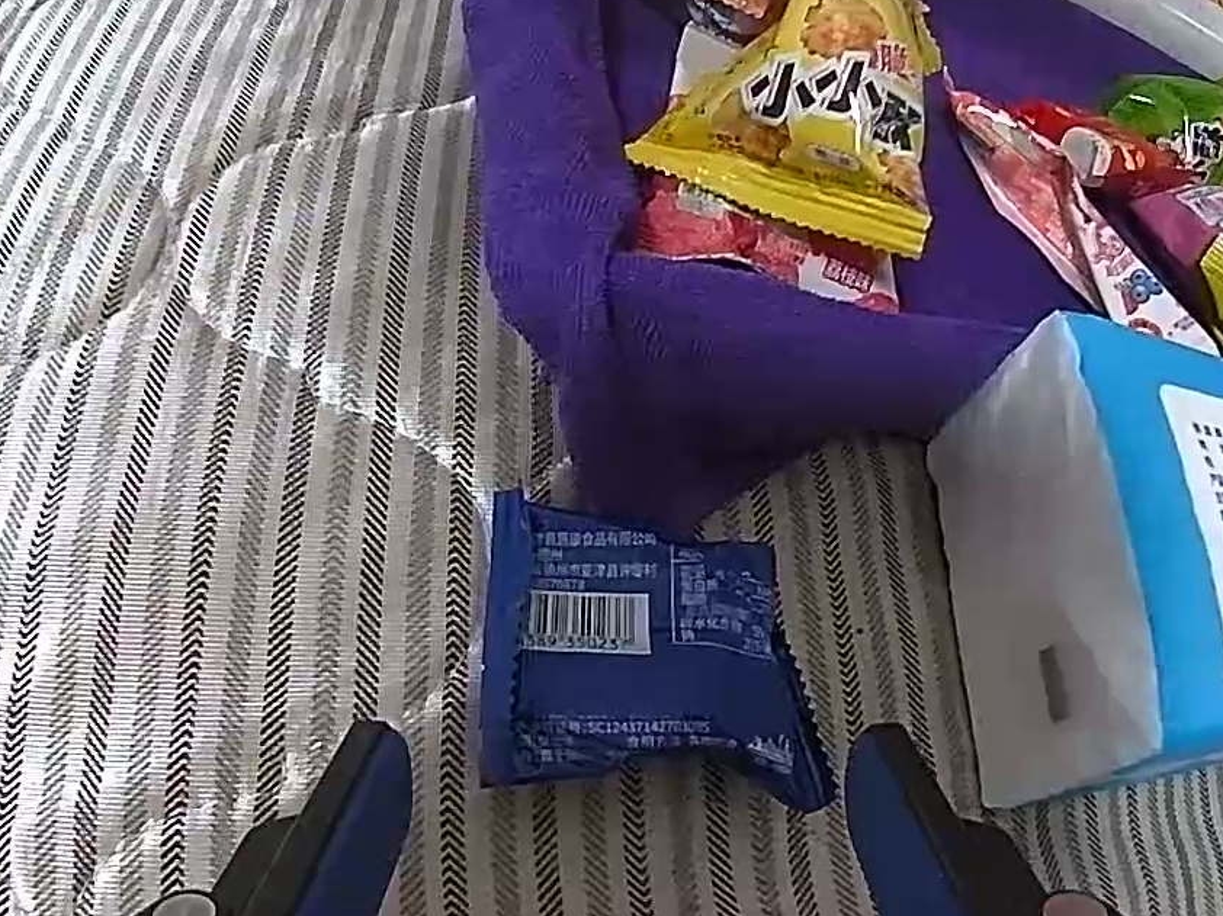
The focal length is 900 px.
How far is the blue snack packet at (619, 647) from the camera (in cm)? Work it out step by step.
Real size ≈ 5.4 cm
Endpoints: (483, 637), (793, 661)
Size in the image = √((793 − 483)² + (661 − 637)²) = 311 px
Depth = focal length × real size ÷ size in the image = 900 × 5.4 ÷ 311 = 15.6 cm
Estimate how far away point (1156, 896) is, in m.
0.174
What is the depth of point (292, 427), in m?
0.164
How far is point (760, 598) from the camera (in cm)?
16.2
